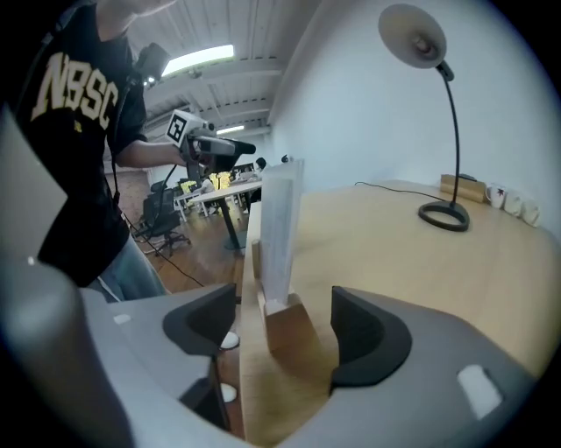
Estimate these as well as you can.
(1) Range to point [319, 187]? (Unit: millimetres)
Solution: 2049mm
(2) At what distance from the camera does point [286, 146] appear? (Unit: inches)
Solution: 123.8in
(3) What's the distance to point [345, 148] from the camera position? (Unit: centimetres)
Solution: 118.4cm
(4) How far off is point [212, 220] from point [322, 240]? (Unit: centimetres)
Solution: 332.0cm
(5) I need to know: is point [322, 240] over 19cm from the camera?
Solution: yes
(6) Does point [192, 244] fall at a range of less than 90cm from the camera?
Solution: no
